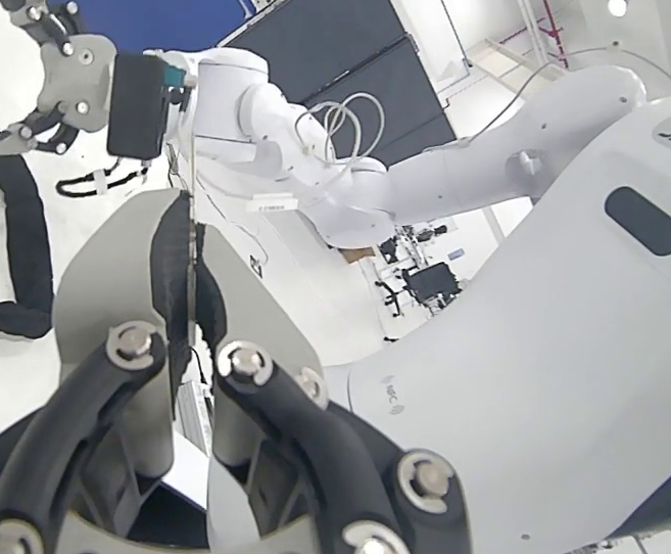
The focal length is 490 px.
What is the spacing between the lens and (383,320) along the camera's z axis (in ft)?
20.155

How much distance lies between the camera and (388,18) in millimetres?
3937

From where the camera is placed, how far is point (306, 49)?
3.974 m

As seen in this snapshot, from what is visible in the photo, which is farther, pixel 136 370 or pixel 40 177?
pixel 40 177

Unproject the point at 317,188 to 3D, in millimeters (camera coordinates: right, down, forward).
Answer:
(-18, -94, 533)

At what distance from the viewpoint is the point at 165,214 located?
0.380 feet

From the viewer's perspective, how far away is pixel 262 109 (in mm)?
444

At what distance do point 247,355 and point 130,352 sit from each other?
2.1cm

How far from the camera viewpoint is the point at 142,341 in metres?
0.085

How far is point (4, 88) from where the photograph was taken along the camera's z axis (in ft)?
1.433

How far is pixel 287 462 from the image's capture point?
0.268 ft

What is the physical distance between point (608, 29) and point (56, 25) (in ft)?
23.715

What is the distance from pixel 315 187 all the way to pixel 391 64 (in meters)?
3.986

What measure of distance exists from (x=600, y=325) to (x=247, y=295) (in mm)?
337

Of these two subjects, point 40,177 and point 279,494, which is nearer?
point 279,494

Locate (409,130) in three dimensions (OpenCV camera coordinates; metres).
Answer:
(0.623, -1.250, 4.376)

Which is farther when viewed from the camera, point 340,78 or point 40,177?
point 340,78
